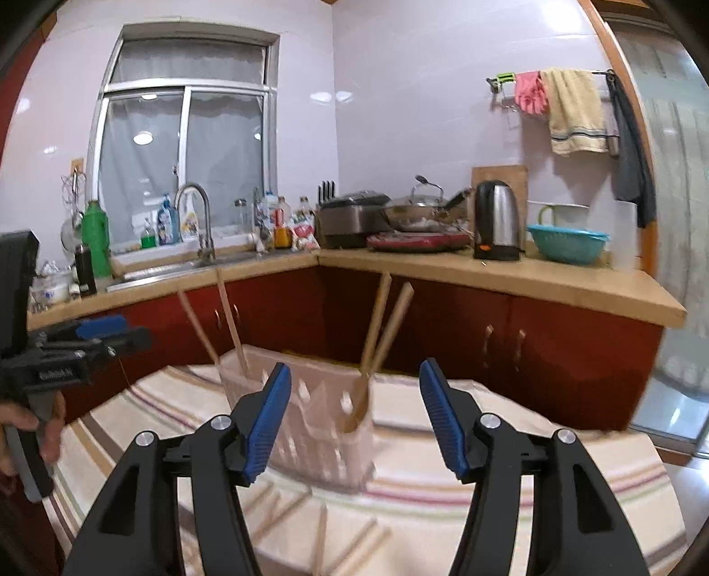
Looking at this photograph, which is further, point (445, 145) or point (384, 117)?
point (384, 117)

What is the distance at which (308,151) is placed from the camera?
1.58 metres

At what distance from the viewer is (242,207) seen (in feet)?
4.68

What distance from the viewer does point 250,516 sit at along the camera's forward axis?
21.8 cm

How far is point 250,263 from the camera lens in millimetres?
897

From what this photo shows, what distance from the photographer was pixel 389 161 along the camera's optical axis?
4.630ft

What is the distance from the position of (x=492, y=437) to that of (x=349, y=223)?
1089 millimetres

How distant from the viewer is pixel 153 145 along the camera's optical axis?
111.4 cm

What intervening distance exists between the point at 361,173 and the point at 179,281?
1246 mm

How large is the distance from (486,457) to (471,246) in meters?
1.06

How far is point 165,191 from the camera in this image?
3.950 feet

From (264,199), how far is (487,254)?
1.15 m

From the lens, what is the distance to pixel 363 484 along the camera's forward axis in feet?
0.87

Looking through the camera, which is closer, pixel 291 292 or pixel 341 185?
pixel 291 292

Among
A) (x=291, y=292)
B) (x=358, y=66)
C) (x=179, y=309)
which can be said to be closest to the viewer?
(x=179, y=309)

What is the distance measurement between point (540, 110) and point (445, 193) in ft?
2.01

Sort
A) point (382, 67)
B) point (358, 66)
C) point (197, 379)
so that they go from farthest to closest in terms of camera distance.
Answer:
point (358, 66) > point (382, 67) > point (197, 379)

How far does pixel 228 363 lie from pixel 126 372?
0.65m

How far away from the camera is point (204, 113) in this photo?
126.5 cm

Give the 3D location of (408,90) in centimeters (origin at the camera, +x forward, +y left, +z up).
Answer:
(120.0, -28.7, 107.1)

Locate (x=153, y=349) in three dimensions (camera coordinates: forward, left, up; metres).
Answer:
(0.677, 0.623, -0.184)

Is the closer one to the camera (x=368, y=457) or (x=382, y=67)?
(x=368, y=457)

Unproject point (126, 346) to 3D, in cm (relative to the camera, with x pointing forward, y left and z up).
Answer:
(14.6, 16.4, -4.0)
